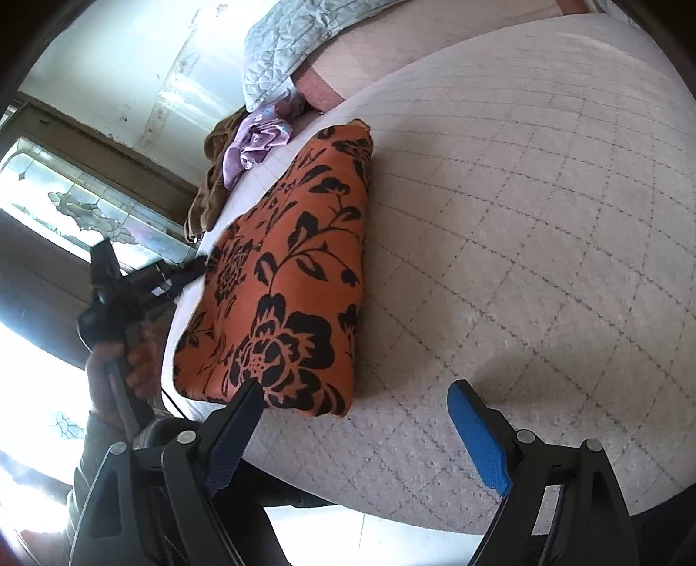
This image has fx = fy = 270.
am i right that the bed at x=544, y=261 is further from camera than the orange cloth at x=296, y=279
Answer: No.
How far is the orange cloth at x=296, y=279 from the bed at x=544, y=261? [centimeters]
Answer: 14.4 centimeters.
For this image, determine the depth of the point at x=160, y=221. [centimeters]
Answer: 92.2 centimeters.
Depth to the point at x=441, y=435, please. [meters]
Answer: 0.122 meters.
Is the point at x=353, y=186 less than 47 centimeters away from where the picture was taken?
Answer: Yes.
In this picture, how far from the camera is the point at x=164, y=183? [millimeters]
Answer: 916 millimeters.
